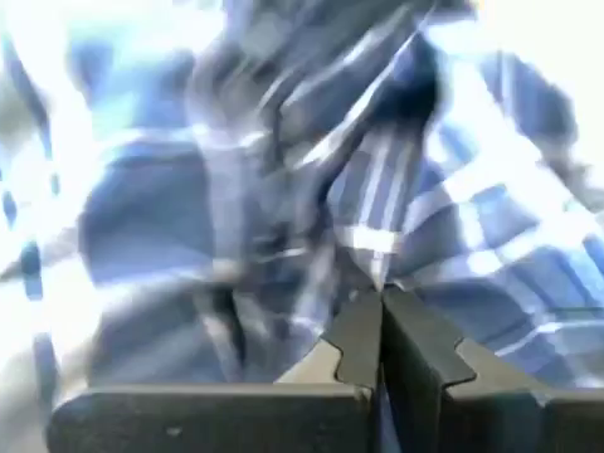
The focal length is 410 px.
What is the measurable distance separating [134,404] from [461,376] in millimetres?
44

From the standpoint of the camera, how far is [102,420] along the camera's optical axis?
0.037 meters

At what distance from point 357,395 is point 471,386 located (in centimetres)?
2.8

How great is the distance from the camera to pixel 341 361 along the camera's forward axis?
64 mm

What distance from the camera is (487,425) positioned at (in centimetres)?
4.3

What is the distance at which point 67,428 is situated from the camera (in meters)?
0.037

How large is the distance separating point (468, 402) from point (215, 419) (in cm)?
3.1

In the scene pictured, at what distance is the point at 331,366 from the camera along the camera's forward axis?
0.206 ft

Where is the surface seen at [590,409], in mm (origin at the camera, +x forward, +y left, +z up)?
(32, -25, -16)

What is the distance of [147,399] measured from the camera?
0.118 feet

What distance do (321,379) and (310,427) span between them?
2.4cm

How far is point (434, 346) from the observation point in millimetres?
68

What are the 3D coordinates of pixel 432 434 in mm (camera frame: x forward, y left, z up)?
(62, -20, -33)

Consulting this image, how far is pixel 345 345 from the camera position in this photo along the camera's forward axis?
70 millimetres

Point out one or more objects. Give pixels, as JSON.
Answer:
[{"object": "plaid shirt", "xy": [374, 258]}]
